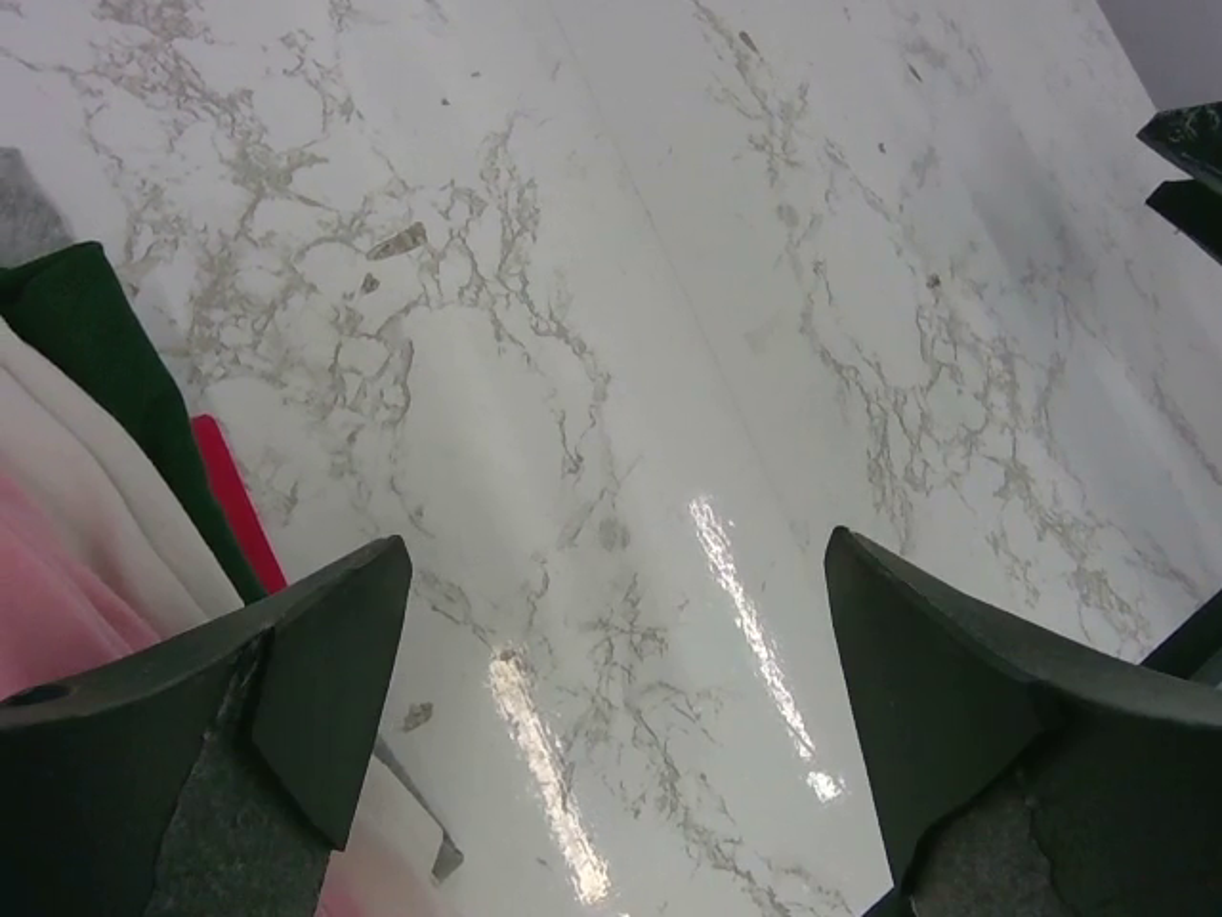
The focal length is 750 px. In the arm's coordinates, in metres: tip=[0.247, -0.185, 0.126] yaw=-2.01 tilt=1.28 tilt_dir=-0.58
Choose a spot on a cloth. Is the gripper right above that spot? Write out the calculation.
Cloth: pixel (65, 306)
Spot straight below the gripper: (475, 634)
Gap right in the picture: about -0.116 m
Gap up in the picture: about 0.061 m
Picture right, in the arm's axes = (cos(yaw), sin(yaw)) = (cos(-2.01), sin(-2.01)) = (-0.425, -0.905)
Picture up, in the arm's axes = (-sin(yaw), cos(yaw)) = (0.905, -0.425)
Move = gap right * picture right + gap up * picture up = -0.116 * (-0.425, -0.905) + 0.061 * (0.905, -0.425) = (0.105, 0.079) m
New position = tip + move = (0.247, -0.185) + (0.105, 0.079) = (0.352, -0.106) m
Distance to move = sqrt(0.105^2 + 0.079^2) = 0.131 m
Lined up (within 0.02 m)? 0.131 >= 0.02, so no
